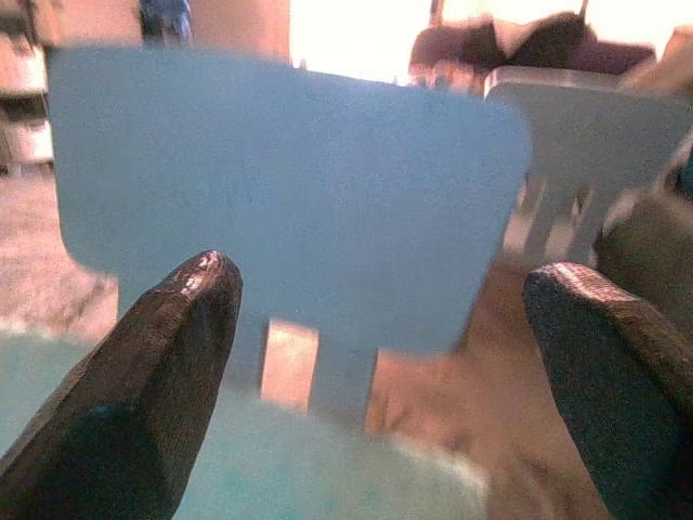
depth at the surface at (649, 371)	6.4 cm
deeper object, the surface at (160, 395) vs the surface at (88, 241)	the surface at (88, 241)
distance camera to the surface at (394, 289)	30.2 cm
depth to the surface at (285, 168)	30.4 cm
further back: the surface at (337, 95) or the surface at (153, 481)	the surface at (337, 95)
real distance the surface at (153, 481) to the surface at (394, 289)	24.5 cm
dist the surface at (88, 241) to the surface at (160, 395)	34.6 cm
